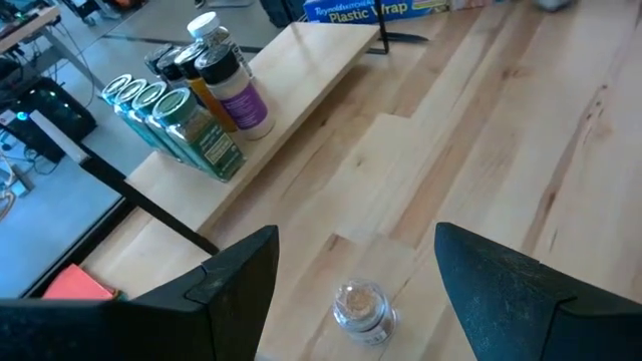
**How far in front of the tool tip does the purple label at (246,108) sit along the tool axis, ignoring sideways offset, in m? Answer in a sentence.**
The approach depth from the fingertips to the purple label at (246,108) is about 0.295m.

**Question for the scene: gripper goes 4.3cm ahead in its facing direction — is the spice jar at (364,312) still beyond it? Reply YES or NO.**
YES

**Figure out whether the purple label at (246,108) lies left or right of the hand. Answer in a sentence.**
For alignment with the purple label at (246,108), the direction of travel is left.

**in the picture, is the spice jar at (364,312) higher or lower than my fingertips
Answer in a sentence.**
The spice jar at (364,312) is lower in the picture.

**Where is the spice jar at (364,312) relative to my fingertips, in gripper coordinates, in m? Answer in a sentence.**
The hand-frame displacement from the fingertips to the spice jar at (364,312) is 0.019m right, 0.110m down and 0.090m forward.

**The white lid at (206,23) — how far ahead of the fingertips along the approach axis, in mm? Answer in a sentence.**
The axial distance from the jaws to the white lid at (206,23) is 387mm.

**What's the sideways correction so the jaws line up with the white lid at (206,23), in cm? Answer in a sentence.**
The left/right gap between the gripper fingers and the white lid at (206,23) measures 17.0cm left.

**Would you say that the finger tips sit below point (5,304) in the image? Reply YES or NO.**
NO.

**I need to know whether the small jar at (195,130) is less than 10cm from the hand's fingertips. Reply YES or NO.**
NO

